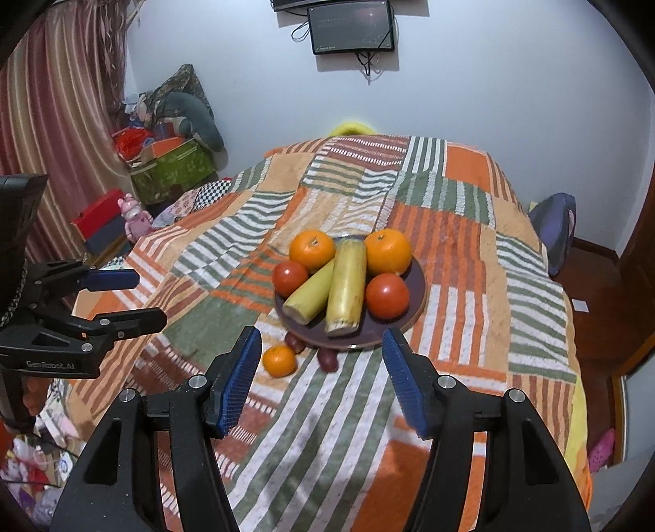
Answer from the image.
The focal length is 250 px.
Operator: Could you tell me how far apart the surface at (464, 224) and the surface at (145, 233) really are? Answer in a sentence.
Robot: I get 107cm.
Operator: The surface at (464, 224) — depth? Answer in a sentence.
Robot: Its depth is about 38cm.
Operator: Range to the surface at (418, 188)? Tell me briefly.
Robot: 45cm.
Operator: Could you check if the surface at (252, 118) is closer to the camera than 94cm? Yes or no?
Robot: no
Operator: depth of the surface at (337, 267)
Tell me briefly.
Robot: About 28cm from the camera.
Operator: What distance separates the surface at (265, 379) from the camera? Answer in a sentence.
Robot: The surface at (265, 379) sits about 24cm away.
